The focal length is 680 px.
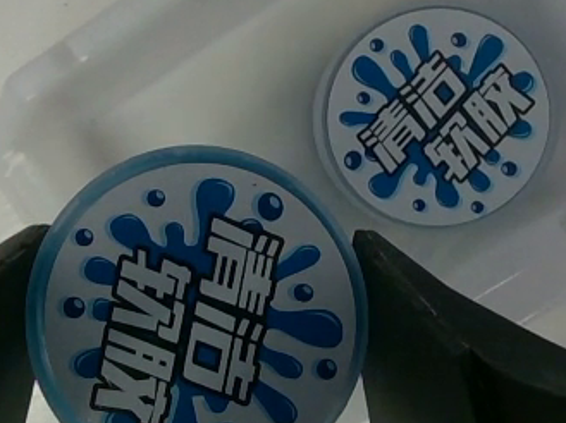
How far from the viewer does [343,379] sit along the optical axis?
0.406 ft

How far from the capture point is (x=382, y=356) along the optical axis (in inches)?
4.67

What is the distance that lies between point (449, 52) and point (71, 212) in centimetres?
11.0

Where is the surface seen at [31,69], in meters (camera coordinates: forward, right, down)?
(0.178, -0.069, -0.039)

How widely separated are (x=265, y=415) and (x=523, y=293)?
0.090 m

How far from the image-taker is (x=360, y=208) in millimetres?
188

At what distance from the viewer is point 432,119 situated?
0.598 ft

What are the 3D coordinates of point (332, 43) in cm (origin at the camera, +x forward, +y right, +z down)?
(25.2, 1.9, -6.3)

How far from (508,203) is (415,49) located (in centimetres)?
4.8

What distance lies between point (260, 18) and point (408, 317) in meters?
0.174

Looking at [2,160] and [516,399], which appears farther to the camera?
[2,160]

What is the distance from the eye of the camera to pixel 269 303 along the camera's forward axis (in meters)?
0.123

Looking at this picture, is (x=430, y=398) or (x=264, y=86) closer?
(x=430, y=398)

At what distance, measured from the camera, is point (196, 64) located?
253 millimetres

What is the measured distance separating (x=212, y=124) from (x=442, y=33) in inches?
4.15

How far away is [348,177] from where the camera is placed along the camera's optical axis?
0.185 metres

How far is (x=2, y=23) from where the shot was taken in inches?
10.03

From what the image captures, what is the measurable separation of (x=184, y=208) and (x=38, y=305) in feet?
0.102

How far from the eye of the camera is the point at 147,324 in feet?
0.394

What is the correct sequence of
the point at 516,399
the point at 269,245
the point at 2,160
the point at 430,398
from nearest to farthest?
the point at 516,399
the point at 430,398
the point at 269,245
the point at 2,160

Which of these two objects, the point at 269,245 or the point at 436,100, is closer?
the point at 269,245

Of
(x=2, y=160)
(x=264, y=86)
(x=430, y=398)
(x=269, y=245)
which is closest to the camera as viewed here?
(x=430, y=398)

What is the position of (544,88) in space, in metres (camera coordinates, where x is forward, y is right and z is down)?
(0.179, 0.068, -0.032)
